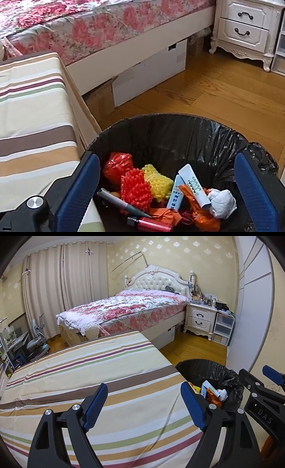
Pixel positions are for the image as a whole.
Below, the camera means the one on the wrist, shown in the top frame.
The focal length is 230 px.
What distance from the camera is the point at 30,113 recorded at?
0.309m

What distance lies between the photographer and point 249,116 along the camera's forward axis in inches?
49.21

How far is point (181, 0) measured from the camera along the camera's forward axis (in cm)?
127.6

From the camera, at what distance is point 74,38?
2.830ft

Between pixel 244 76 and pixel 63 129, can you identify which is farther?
pixel 244 76

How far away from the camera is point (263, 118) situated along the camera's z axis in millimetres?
1226

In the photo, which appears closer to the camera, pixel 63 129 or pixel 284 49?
pixel 63 129

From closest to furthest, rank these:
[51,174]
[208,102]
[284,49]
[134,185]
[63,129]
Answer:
[51,174]
[63,129]
[134,185]
[208,102]
[284,49]

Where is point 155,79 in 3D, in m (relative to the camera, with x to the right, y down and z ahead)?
(0.078, -0.229, 1.469)

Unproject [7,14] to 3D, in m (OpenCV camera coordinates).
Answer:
(-0.547, -0.379, 0.752)

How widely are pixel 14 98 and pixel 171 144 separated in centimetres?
28.1

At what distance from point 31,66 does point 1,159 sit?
9.35 inches

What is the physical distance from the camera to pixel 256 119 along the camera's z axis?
4.011ft

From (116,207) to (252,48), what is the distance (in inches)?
66.05

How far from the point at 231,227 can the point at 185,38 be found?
1.416m

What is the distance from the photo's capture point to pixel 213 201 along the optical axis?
1.018 ft

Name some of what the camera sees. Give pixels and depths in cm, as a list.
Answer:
- white wad (221, 202): 30.5 cm
- white-and-teal tube (195, 185): 34.1 cm
- black-lined trash bin (167, 131): 41.9 cm
- red can (154, 226): 31.4 cm

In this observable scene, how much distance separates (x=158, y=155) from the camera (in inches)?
16.62
